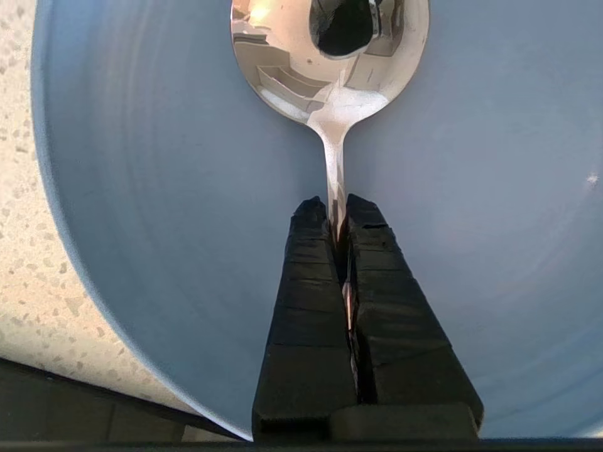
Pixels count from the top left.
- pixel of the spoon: (x=330, y=69)
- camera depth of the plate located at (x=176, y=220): 5 inches
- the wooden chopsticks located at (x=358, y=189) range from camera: can't see any wooden chopsticks
